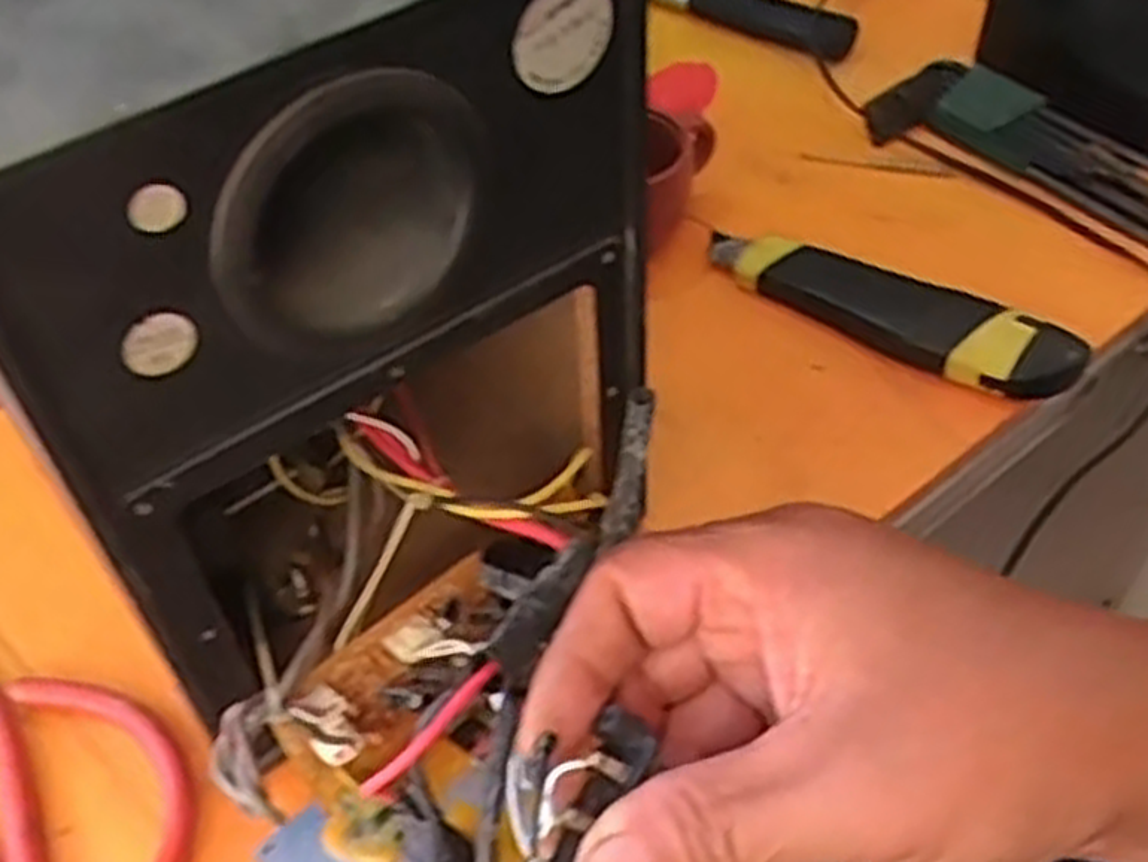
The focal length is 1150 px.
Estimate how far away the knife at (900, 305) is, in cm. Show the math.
Edge pixels: (708, 252), (1078, 377)
Real size parallel to the image plane ≈ 16.2 cm
Size in pixels = √((1078 − 708)² + (377 − 252)²) = 391 px
Distance = focal length × real size / size in pixels = 1150 × 16.2 / 391 = 47.6 cm
